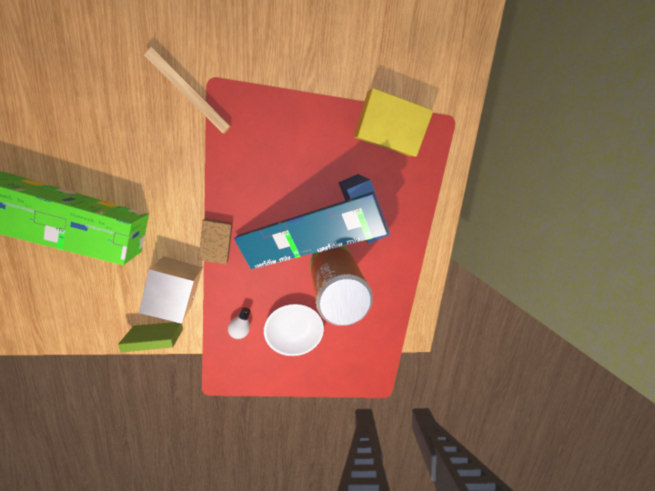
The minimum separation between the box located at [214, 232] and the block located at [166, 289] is 0.015 m.
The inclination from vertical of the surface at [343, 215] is 66°.
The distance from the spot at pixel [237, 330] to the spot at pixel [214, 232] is 0.147 m.
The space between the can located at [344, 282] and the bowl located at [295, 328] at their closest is 0.039 m.
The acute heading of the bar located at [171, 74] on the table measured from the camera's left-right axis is 47°.
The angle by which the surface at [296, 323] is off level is 0°.
